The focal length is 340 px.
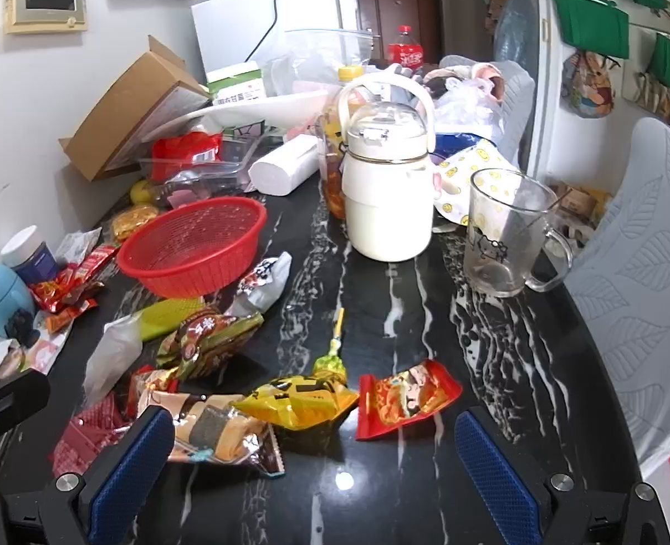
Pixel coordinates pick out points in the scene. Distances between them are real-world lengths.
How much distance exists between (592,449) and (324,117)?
1.401 ft

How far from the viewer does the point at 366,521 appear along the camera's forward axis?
17.6 centimetres

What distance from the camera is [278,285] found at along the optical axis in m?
0.334

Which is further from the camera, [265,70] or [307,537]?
[265,70]

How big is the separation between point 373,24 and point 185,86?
355.2 cm

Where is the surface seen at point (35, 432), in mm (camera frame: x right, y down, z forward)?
(-309, 155, 220)

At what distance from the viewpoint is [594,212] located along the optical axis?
146.7 centimetres

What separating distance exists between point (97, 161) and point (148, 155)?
9.9 cm

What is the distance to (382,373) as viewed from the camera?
0.267 metres

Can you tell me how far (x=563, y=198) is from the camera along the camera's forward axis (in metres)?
1.552

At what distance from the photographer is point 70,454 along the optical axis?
17.3cm

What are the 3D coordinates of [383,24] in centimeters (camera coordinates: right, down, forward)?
(56.0, -272.0, 298.6)

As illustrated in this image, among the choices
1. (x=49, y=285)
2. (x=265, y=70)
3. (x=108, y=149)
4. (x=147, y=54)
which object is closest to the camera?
(x=49, y=285)

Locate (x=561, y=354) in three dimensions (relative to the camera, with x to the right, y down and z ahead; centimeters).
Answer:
(21.2, 6.9, 26.0)

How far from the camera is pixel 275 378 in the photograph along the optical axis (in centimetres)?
27.1

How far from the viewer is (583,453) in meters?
0.185

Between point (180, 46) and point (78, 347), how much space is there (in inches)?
41.67

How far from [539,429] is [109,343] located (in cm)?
36.2

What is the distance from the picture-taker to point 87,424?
197 millimetres

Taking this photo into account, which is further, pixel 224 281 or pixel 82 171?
pixel 82 171

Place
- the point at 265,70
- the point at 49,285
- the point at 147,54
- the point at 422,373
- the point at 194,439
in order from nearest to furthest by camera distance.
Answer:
the point at 194,439
the point at 422,373
the point at 49,285
the point at 147,54
the point at 265,70

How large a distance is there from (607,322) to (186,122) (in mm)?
830

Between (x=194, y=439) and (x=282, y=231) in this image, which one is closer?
(x=194, y=439)
